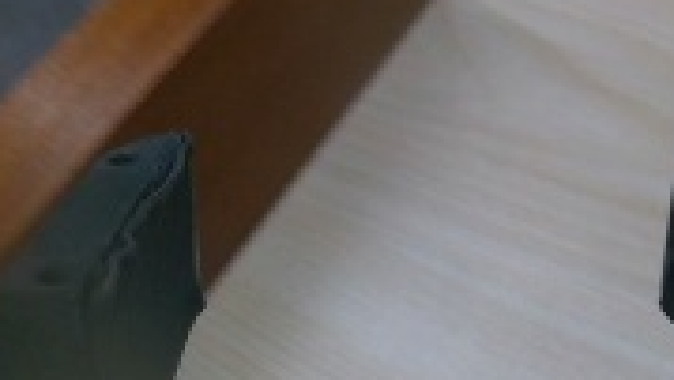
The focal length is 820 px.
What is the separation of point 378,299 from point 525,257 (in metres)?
0.034

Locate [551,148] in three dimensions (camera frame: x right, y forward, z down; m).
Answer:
(0.052, 0.195, -0.010)

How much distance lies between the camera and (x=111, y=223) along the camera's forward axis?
0.080 metres

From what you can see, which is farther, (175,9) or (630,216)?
(630,216)

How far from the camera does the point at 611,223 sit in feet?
0.600

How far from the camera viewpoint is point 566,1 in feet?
0.714

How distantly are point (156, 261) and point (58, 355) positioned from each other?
1.7cm

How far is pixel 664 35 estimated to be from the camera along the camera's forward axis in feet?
0.677

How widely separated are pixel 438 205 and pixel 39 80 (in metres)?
0.092

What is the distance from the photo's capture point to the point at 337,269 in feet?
0.619

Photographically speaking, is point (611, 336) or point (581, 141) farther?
point (581, 141)

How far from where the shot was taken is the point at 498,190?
192 millimetres

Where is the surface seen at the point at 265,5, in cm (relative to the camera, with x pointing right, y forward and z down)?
(-1.4, 16.5, -3.8)

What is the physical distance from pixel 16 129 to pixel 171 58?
3.0 centimetres

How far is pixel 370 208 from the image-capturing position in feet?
0.641

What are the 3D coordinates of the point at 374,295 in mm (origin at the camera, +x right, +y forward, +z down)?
(9, 184, 23)

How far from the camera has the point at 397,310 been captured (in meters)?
0.181

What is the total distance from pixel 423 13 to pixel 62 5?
0.323ft

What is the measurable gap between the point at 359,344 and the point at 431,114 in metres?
0.062

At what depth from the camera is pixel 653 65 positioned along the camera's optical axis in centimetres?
20.3
